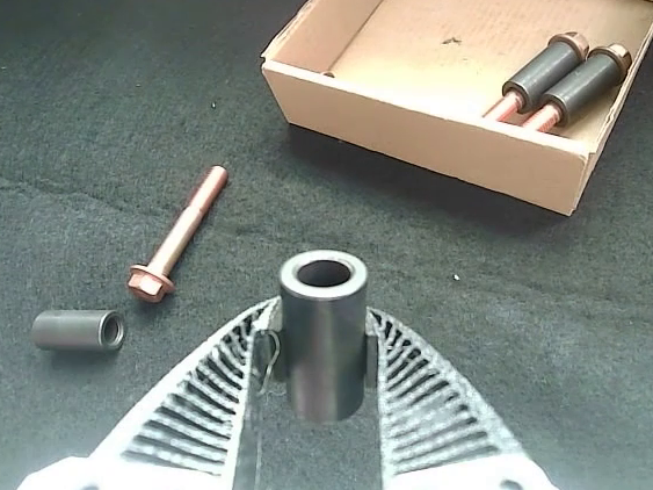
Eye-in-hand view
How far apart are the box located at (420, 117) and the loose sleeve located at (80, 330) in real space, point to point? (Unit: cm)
17.6 cm
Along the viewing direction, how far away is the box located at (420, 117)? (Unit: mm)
228 mm
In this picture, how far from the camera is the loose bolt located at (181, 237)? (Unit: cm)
25.7 cm
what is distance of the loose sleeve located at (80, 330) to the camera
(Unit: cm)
23.4 cm
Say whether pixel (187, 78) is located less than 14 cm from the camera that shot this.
no
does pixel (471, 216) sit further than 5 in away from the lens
yes
